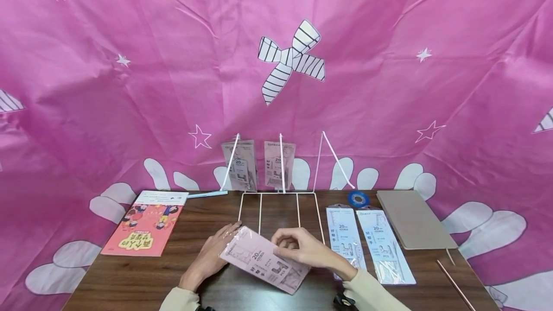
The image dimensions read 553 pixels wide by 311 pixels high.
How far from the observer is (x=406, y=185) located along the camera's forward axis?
2.267 feet

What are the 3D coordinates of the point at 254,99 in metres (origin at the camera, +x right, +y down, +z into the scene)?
(-0.037, -0.134, 0.424)

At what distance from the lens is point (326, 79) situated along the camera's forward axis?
0.426 meters

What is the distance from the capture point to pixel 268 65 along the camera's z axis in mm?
381

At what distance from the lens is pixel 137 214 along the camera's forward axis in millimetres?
628

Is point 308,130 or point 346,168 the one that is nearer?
point 308,130

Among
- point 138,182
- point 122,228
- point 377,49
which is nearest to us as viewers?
point 377,49

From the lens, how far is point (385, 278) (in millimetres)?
494

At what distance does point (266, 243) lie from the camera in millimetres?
440

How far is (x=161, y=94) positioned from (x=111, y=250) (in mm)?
485

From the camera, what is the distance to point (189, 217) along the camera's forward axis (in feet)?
2.060

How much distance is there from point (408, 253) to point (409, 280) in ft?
0.253

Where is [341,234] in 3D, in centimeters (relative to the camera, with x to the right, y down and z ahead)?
(20.2, 25.2, 57.8)

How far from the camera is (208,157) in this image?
56.0 centimetres

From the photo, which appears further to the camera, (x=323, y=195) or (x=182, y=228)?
(x=323, y=195)

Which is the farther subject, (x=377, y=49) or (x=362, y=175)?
(x=362, y=175)

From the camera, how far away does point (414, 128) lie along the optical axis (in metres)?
0.522

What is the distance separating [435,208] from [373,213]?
20.8 cm

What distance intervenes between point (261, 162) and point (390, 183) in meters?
0.463

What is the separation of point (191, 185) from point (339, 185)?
1.766 ft

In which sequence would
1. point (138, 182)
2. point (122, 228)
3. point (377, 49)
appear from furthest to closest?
point (138, 182)
point (122, 228)
point (377, 49)

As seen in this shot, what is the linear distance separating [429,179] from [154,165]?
867 millimetres

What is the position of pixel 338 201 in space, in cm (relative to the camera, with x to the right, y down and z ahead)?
(22.4, 16.9, 66.9)
